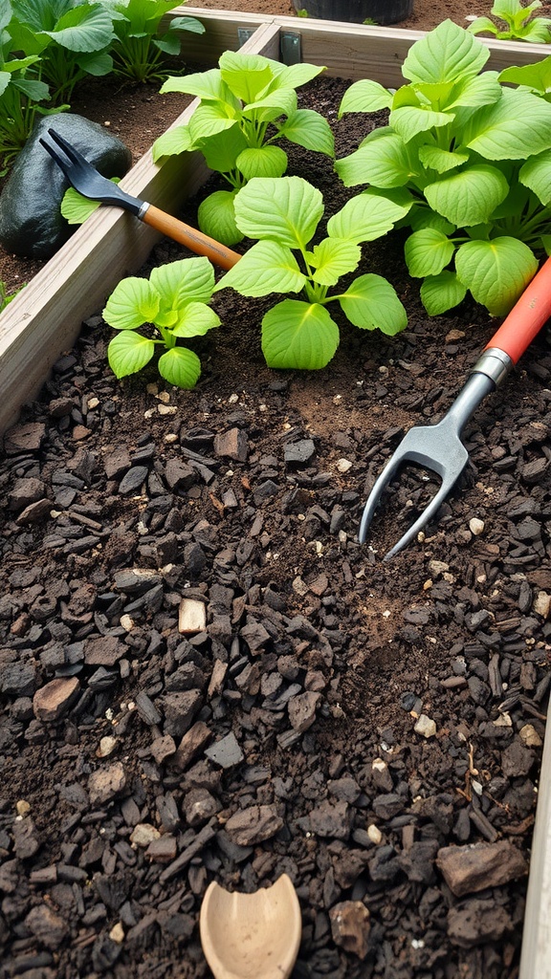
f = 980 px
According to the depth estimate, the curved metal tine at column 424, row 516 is 33.2 inches from the camera.
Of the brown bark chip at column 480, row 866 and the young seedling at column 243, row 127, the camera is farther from the young seedling.
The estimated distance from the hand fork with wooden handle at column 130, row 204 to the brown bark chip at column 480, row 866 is 28.7 inches.
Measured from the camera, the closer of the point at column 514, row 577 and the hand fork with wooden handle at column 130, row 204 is the point at column 514, row 577.
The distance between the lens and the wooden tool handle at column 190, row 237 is 40.5 inches.
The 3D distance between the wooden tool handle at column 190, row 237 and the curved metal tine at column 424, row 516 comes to 16.0 inches.
